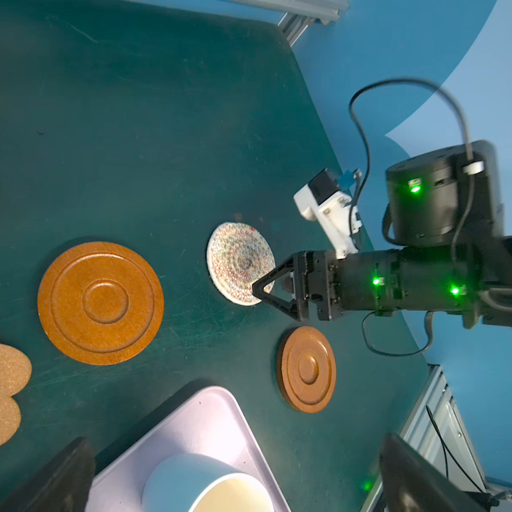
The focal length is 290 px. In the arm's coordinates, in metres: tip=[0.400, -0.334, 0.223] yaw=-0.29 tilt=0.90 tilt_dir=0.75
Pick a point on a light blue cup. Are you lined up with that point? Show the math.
Light blue cup: at (191, 482)
Going straight down, the gripper lands at: (110, 399)
Offset right in the picture ~ 0.046 m
Offset up in the picture ~ -0.050 m
Picture right, in the arm's axes = (cos(yaw), sin(yaw)) = (cos(-0.29), sin(-0.29)) = (0.958, -0.286)
Picture up, in the arm's axes = (-sin(yaw), cos(yaw)) = (0.286, 0.958)
Move = offset right * picture right + offset up * picture up = 0.046 * (0.958, -0.286) + (-0.050) * (0.286, 0.958) = (0.030, -0.061) m
New position = tip + move = (0.400, -0.334) + (0.030, -0.061) = (0.430, -0.395) m
Length of the move = sqrt(0.030**2 + (-0.061)**2) = 0.068 m
Lined up (within 0.02 m)? 0.068 >= 0.02, so no
